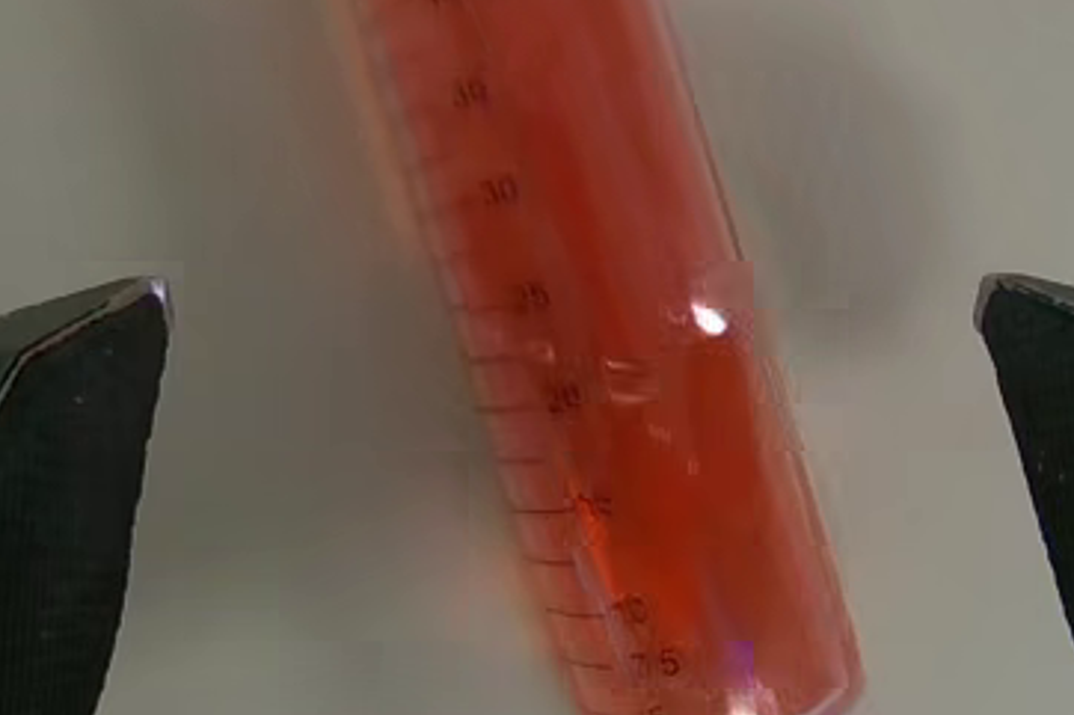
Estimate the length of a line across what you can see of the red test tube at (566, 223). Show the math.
Physical span ≈ 2.9 cm
Edges: (427, 262), (719, 182)
Span in pixels = sqrt((719 - 427)^2 + (262 - 182)^2) = 303 px
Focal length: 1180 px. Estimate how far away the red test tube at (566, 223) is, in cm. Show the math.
Distance from the camera = focal length * physical span / span in pixels = 1180 * 2.9 / 303 = 11.3 cm
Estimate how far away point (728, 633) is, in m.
0.106
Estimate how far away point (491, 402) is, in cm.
11.2
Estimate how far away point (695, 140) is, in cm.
11.4
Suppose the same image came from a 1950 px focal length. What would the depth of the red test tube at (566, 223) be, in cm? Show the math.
Distance from the camera = focal length * physical span / span in pixels = 1950 * 2.9 / 303 = 18.7 cm
